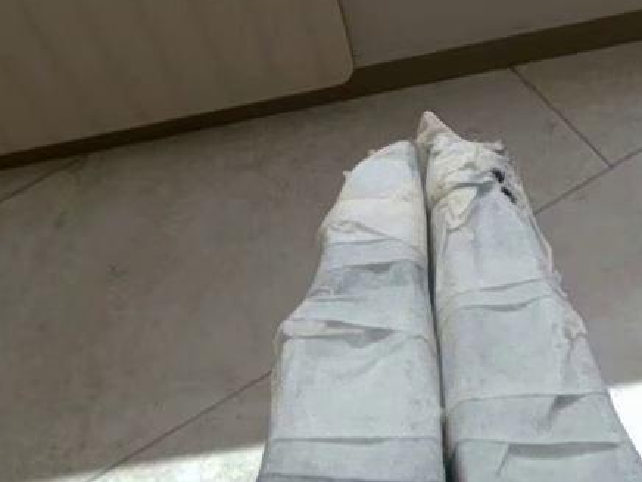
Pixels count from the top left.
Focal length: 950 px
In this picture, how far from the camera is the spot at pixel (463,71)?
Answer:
93.9 cm.
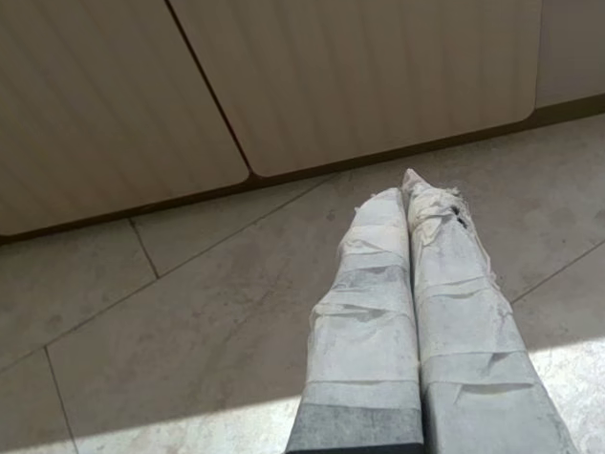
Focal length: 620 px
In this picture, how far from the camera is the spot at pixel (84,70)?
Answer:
75.5 cm.
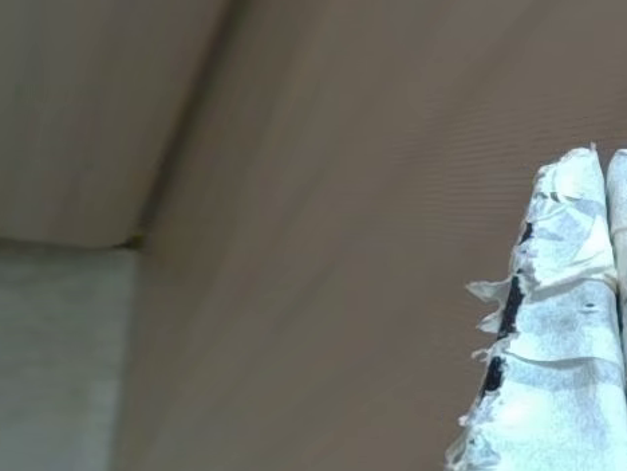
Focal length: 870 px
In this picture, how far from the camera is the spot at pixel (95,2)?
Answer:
57.6 cm.
